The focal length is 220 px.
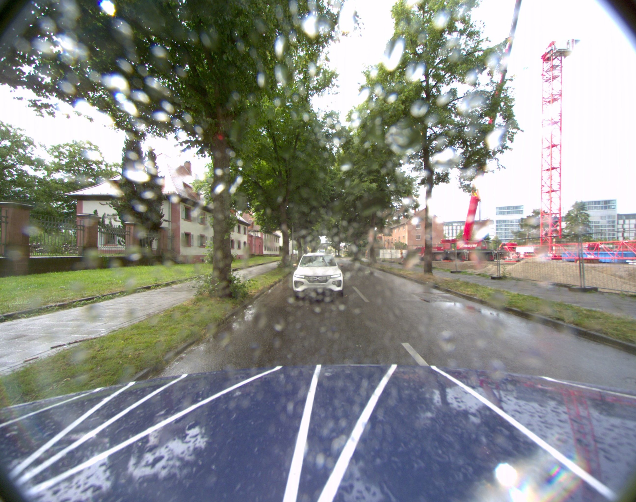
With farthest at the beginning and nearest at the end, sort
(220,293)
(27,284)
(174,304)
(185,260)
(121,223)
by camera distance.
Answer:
1. (185,260)
2. (121,223)
3. (27,284)
4. (174,304)
5. (220,293)

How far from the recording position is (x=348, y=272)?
1737 centimetres

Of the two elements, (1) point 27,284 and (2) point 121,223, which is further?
(2) point 121,223

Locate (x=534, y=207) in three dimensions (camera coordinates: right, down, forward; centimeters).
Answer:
(7408, -1564, 7687)

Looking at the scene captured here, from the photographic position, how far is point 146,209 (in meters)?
19.6

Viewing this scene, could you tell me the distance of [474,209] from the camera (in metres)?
39.7

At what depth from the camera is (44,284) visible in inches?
343

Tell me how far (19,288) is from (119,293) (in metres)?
3.67

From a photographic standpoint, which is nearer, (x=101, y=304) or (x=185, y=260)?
(x=101, y=304)

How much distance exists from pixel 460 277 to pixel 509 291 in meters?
4.21

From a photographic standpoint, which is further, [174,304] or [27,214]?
[27,214]

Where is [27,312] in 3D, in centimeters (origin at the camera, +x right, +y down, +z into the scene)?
(-663, 134, 507)

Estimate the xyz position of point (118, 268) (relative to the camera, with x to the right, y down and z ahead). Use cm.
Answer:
(-1493, 110, 1661)

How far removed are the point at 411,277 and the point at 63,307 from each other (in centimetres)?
1388

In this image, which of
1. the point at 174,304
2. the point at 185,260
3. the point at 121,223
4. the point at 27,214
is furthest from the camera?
the point at 185,260

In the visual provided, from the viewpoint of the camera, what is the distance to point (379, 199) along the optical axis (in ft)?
83.6

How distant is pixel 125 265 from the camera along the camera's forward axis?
17.2m

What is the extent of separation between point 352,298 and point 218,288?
429 cm

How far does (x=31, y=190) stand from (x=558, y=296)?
44.5 meters

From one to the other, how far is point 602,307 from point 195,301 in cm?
1108

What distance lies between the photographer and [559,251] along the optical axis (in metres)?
42.4

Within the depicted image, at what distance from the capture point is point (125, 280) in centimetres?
986

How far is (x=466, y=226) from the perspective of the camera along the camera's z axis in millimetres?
40376
